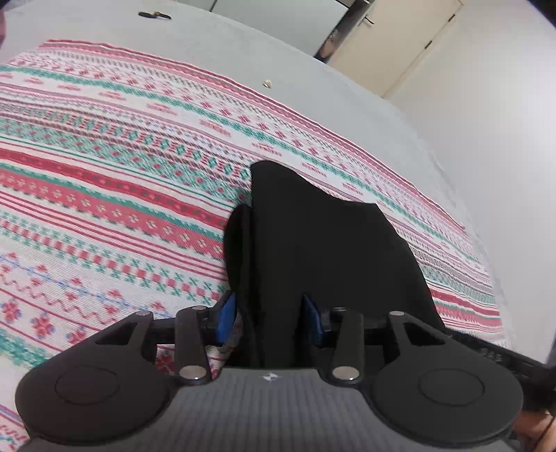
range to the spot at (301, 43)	1419 mm.
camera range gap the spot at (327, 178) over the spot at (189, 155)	104 mm.
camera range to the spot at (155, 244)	169 mm.
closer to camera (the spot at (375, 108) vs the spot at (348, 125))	The spot at (348, 125).
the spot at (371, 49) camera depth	1655 mm.
